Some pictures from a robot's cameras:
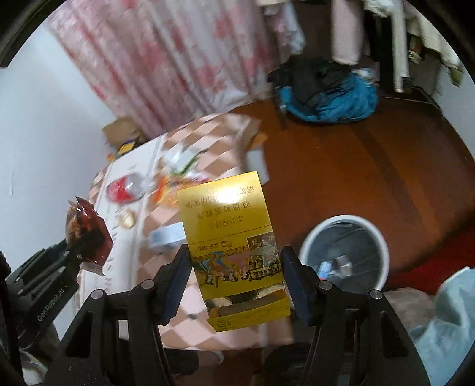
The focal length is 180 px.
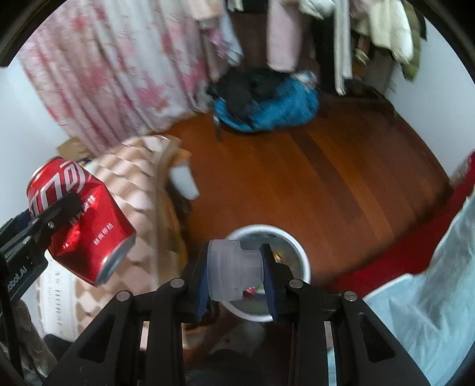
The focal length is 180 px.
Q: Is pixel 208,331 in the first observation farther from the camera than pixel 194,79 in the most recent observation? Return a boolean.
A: False
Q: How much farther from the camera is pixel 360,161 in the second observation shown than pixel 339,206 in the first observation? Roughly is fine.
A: 155 millimeters.
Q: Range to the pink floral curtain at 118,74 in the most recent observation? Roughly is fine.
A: 699 millimeters.
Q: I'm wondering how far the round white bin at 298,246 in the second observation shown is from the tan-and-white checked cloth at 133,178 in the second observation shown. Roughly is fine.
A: 447 millimeters.
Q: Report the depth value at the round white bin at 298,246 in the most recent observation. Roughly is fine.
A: 437 millimeters.
